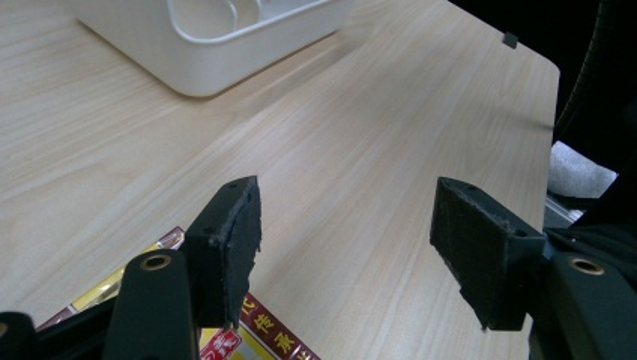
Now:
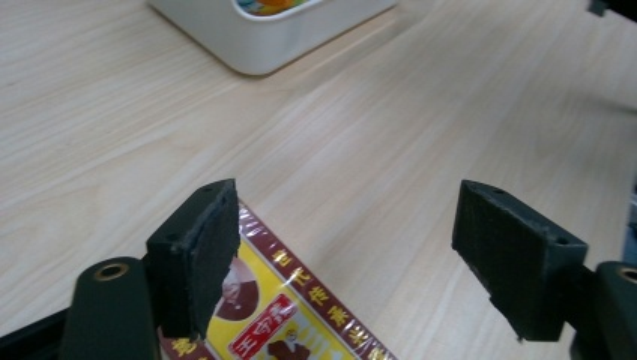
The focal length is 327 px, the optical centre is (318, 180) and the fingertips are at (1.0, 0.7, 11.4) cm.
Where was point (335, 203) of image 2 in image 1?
[281, 225]
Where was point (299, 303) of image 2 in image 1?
[244, 333]
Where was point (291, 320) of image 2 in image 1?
[236, 352]
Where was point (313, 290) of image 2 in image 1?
[258, 318]
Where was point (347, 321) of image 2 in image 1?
[294, 347]
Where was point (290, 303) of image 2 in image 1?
[234, 334]
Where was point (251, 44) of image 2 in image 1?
[194, 66]
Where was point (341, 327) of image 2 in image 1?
[288, 354]
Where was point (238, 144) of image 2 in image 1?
[179, 169]
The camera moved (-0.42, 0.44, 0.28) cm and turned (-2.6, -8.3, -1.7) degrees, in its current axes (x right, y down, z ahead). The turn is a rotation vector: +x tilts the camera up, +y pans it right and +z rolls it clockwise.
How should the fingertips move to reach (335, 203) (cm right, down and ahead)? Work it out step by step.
Same point in image 1: (281, 225)
Lens distortion: small
With the camera's turn undone = (281, 225) rotated by (2.6, 8.3, 1.7) degrees = (328, 209)
Parallax in x = 328 - 335 = -7 px, too small to triangulate
Depth by eye ≈ 19.0 cm
Right of the camera = (x - centre x) × depth / focal length = (335 - 318) × 19.0 / 327 = 1.0 cm
Down from the camera = (y - centre y) × depth / focal length = (203 - 180) × 19.0 / 327 = 1.3 cm
Offset = (right, down, depth) - fingertips = (1.0, 1.3, 19.0) - (1.0, 0.7, 11.4) = (0.0, 0.6, 7.6) cm
Between the fingers? no
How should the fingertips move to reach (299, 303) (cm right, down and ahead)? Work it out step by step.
Same point in image 1: (244, 333)
Lens distortion: small
With the camera's turn undone = (244, 333) rotated by (2.6, 8.3, 1.7) degrees = (289, 311)
Parallax in x = 289 - 299 = -10 px
Pixels from centre = 289 - 318 = -29 px
Depth = (focal length × move right - pixels from centre × move ahead) / parallax = (327 × (-0.42) - (-29) × 0.28) / (-10) = (-137.34 - (-8.12)) / (-10) = -129.22 / (-10) = 12.9 cm
Right of the camera = (x - centre x) × depth / focal length = (299 - 318) × 12.9 / 327 = -0.7 cm
Down from the camera = (y - centre y) × depth / focal length = (303 - 180) × 12.9 / 327 = 4.9 cm
Offset = (right, down, depth) - fingertips = (-0.7, 4.9, 12.9) - (1.0, 0.7, 11.4) = (-1.7, 4.2, 1.5) cm
Between the fingers? no
